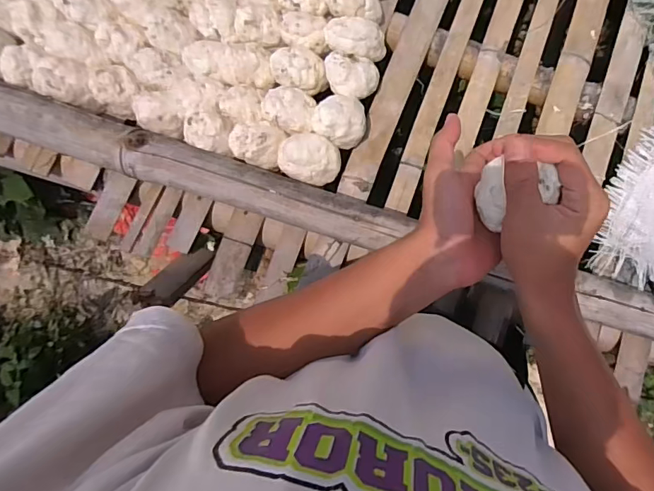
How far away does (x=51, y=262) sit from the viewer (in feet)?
4.777

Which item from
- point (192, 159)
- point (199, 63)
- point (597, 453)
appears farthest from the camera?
point (199, 63)

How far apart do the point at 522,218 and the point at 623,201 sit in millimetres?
371

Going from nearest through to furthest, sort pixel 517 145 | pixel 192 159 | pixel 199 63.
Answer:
1. pixel 517 145
2. pixel 192 159
3. pixel 199 63

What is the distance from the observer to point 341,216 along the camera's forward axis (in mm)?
555

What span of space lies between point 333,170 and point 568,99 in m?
0.361

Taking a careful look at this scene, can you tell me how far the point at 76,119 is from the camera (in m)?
0.605

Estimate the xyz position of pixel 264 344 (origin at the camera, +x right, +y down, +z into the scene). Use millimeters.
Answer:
(-45, 76, 367)

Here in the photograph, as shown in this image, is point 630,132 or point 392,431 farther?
point 630,132

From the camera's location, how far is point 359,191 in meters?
0.640

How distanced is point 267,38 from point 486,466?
1.969 ft

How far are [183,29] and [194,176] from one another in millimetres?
223

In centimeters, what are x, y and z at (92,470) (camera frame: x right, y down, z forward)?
(-9.5, 9.4, 21.4)

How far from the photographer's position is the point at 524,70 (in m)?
0.644

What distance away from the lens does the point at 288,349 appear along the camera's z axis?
0.363m

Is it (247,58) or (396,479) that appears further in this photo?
(247,58)

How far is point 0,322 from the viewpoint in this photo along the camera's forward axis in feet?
4.290

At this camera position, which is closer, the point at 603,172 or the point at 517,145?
the point at 517,145

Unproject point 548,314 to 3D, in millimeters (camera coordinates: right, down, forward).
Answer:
(169, 53, 330)

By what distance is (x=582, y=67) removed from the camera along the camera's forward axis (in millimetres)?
625

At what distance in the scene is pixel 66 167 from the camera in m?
0.714

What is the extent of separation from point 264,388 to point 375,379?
0.063 m

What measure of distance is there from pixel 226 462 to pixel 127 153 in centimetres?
48.2
